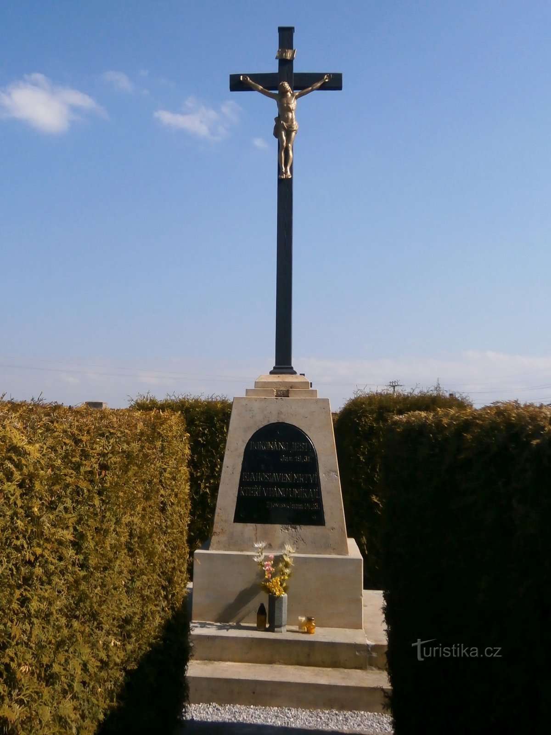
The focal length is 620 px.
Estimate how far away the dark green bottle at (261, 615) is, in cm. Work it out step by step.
Edges: (261, 602), (261, 631)
True span ~ 26.0 cm
Span in the image = 631 - 602 = 29 px
Depth = focal length * true span / span in the image = 620 * 26.0 / 29 = 555.9 cm
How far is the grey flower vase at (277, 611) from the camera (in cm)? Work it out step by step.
Edges: (277, 596), (277, 632)
True span ~ 33.3 cm
Span in the image = 632 - 596 = 36 px
Depth = focal length * true span / span in the image = 620 * 33.3 / 36 = 573.5 cm
